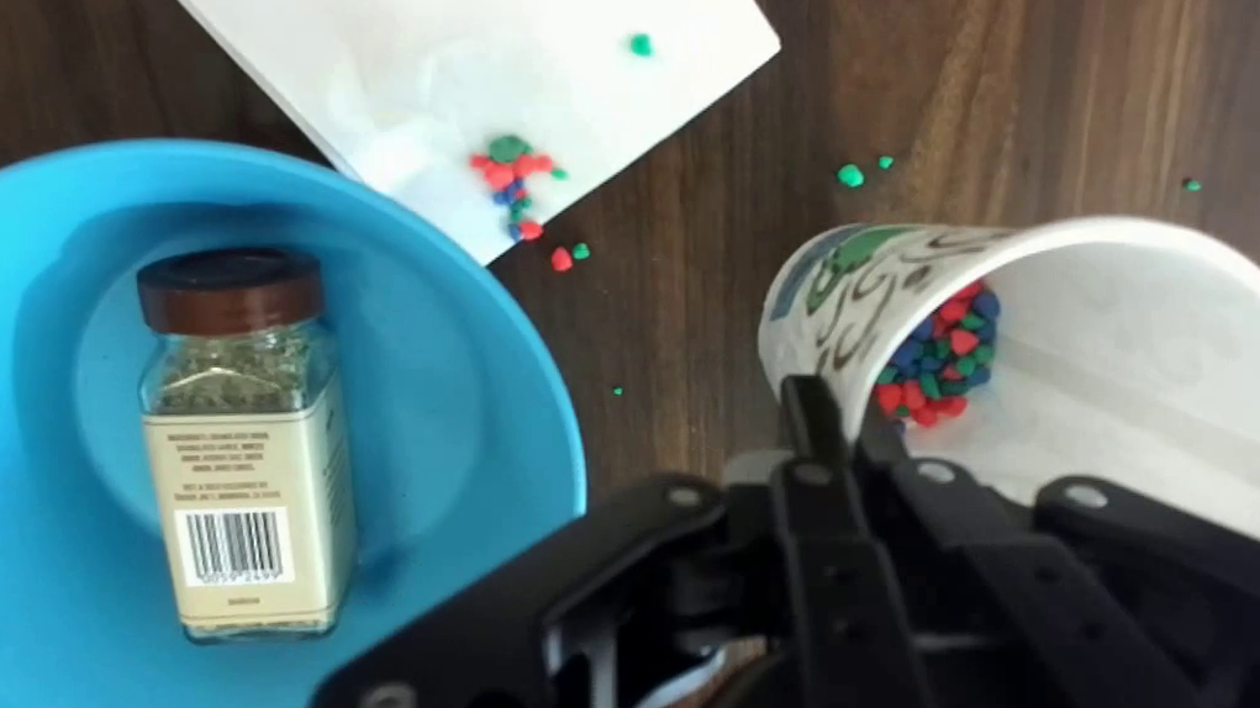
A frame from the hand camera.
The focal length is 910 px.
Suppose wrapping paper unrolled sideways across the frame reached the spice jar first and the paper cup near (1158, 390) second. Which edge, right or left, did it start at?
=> left
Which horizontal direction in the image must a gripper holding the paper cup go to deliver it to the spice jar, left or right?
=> left
